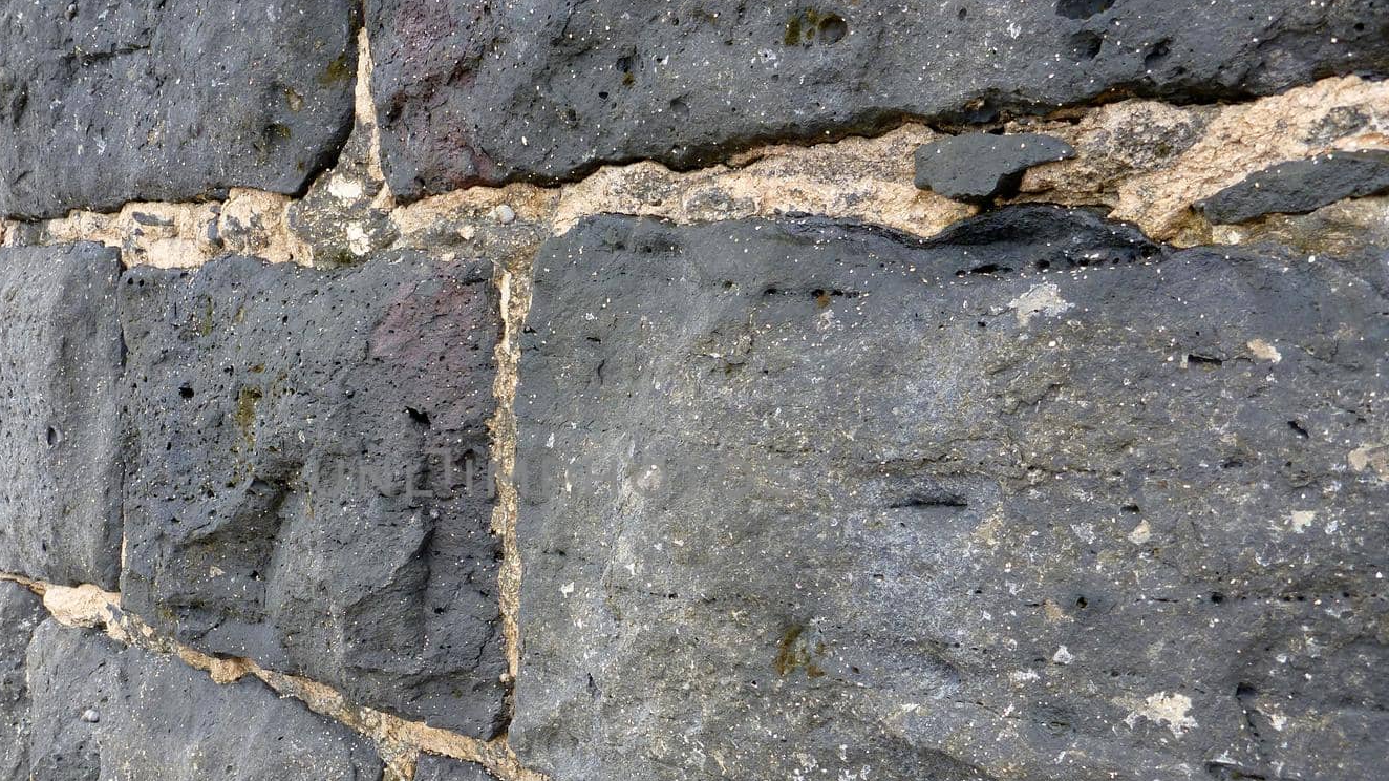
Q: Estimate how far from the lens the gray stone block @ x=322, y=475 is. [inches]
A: 41.4 inches
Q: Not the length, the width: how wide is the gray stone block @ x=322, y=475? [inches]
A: 12.9 inches
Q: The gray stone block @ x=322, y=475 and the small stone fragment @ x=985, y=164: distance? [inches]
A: 19.0 inches
